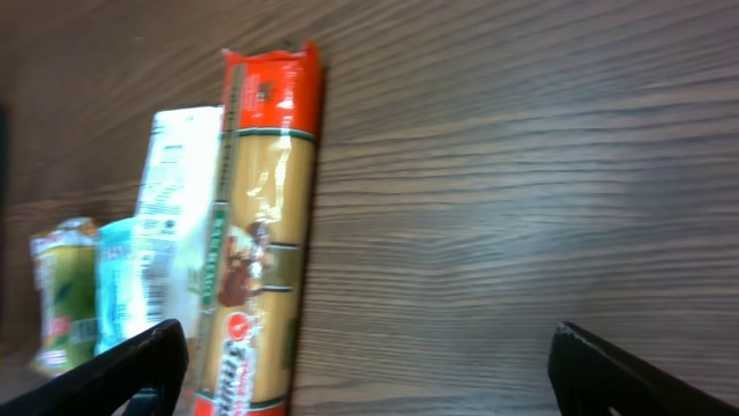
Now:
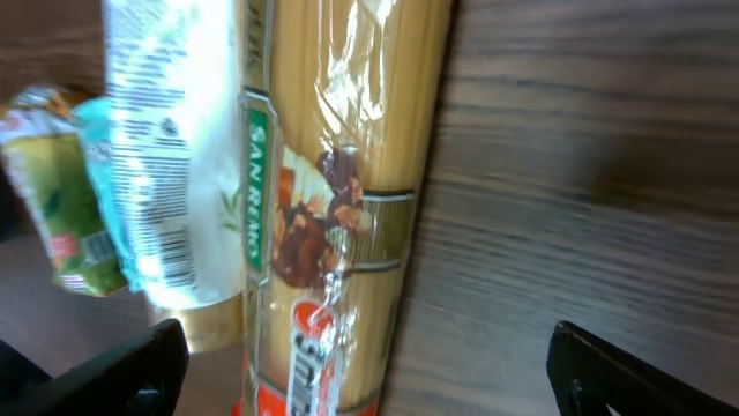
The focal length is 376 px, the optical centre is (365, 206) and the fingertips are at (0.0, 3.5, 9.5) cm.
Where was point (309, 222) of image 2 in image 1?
[241, 263]
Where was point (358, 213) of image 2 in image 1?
[267, 254]
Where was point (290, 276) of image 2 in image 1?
[227, 300]
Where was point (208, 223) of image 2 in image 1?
[180, 284]
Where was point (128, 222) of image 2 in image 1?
[132, 277]
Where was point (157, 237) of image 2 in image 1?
[148, 287]
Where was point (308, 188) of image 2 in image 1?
[242, 244]
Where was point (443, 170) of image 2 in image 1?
[316, 240]
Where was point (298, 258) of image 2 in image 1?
[232, 286]
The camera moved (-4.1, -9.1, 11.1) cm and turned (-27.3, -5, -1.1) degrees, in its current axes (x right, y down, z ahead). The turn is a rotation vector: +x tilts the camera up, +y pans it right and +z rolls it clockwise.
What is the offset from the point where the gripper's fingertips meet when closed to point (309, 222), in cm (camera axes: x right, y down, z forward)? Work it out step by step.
In image 1: (241, 263)
Lens distortion: small
With the camera's turn undone = (241, 263) rotated by (27.3, 5, 1.1) degrees = (273, 77)
Parallax in y = 77 - 222 = -145 px
Pixels from centre = 77 - 206 = -129 px
Depth = (focal length · move down - pixels from centre · move ahead) / parallax = (376 · (-9.1) - (-129) · 11.1) / (-145) = (-3421.6 - (-1431.9)) / (-145) = -1989.7 / (-145) = 13.7 cm
Right of the camera = (x - centre x) · depth / focal length = (309 - 365) · 13.7 / 376 = -2.0 cm
Down from the camera = (y - centre y) · depth / focal length = (222 - 206) · 13.7 / 376 = 0.6 cm
Offset = (right, down, depth) - fingertips = (-2.0, 0.6, 13.7) - (0.0, 3.5, 9.5) = (-2.0, -2.9, 4.2) cm
Between the fingers? no
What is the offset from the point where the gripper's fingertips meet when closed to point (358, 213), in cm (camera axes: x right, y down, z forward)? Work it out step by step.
In image 1: (267, 254)
Lens distortion: small
With the camera's turn undone = (267, 254) rotated by (27.3, 5, 1.1) degrees = (298, 68)
Parallax in y = 68 - 213 = -145 px
Pixels from centre = 68 - 206 = -138 px
Depth = (focal length · move down - pixels from centre · move ahead) / parallax = (376 · (-9.1) - (-138) · 11.1) / (-145) = (-3421.6 - (-1531.8)) / (-145) = -1889.8 / (-145) = 13.0 cm
Right of the camera = (x - centre x) · depth / focal length = (358 - 365) · 13.0 / 376 = -0.2 cm
Down from the camera = (y - centre y) · depth / focal length = (213 - 206) · 13.0 / 376 = 0.2 cm
Offset = (right, down, depth) - fingertips = (-0.2, 0.2, 13.0) - (0.0, 3.5, 9.5) = (-0.2, -3.3, 3.5) cm
Between the fingers? no
